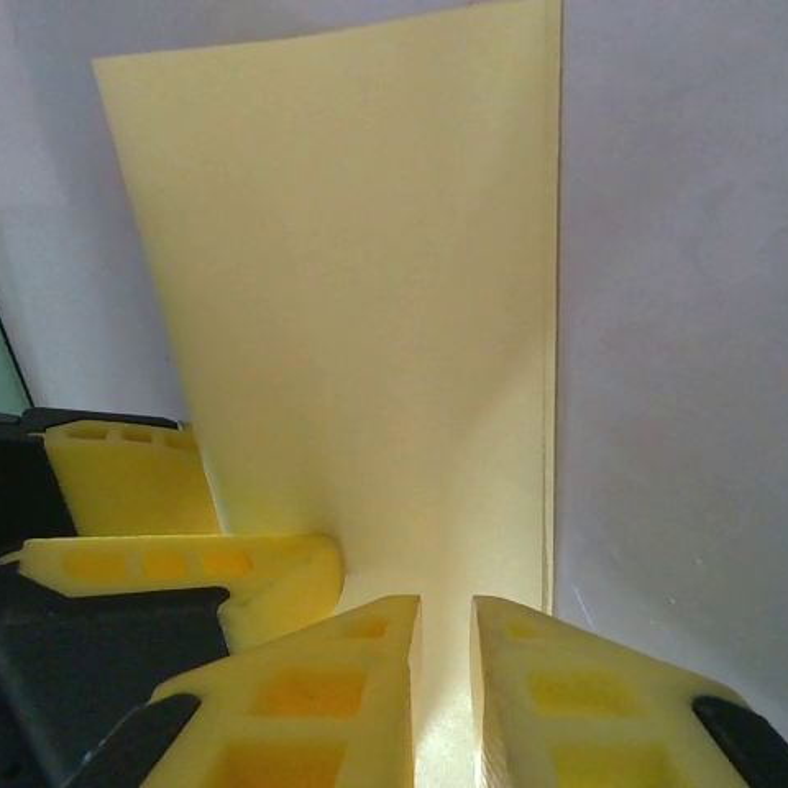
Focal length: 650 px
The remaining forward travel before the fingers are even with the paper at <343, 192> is 3.8 centimeters.
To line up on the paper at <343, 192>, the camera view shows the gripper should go up.
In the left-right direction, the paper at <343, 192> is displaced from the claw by 1.7 centimeters left.
